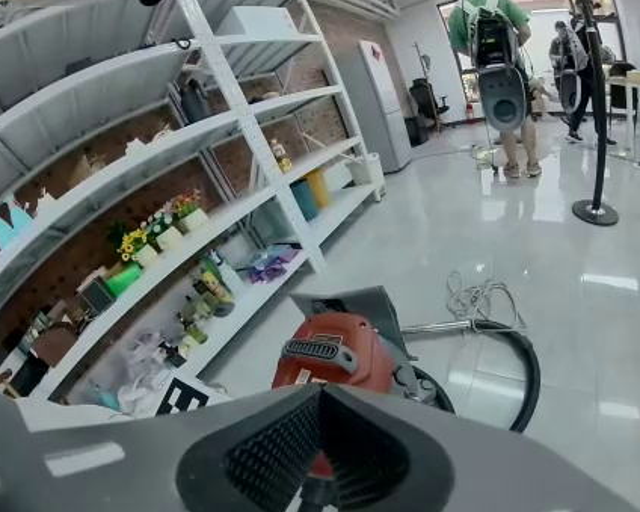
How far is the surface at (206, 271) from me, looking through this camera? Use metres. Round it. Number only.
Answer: 1.2
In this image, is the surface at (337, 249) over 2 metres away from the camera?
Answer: no
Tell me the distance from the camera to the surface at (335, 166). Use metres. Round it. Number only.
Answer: 2.5
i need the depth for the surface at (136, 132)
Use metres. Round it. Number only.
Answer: 1.2
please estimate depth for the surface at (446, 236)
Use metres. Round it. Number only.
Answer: 1.2
